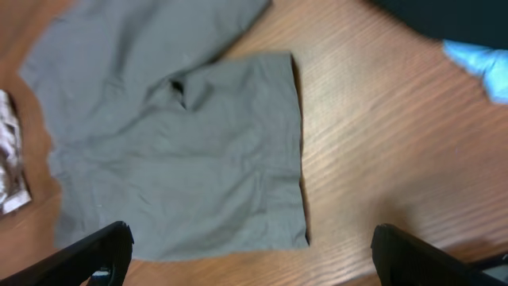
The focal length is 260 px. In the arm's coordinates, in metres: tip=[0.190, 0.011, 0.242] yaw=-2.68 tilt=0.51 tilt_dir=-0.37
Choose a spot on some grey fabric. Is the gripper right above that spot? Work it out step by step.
Grey fabric: pixel (173, 129)
Where the gripper would land: (323, 158)
Error right in the image ≈ -0.242 m
Error up in the image ≈ 0.034 m
Image right, in the arm's axes = (cos(yaw), sin(yaw)) = (cos(-2.68), sin(-2.68)) = (-0.895, -0.445)
Image up, in the arm's axes = (-sin(yaw), cos(yaw)) = (0.445, -0.895)
Move = error right × image right + error up × image up = -0.242 × (-0.895, -0.445) + 0.034 × (0.445, -0.895) = (0.232, 0.077) m
New position = tip + move = (0.190, 0.011) + (0.232, 0.077) = (0.422, 0.088) m
Distance to move = √(0.232² + 0.077²) = 0.244 m
Lined up (within 0.02 m)? 0.244 ≥ 0.02, so no
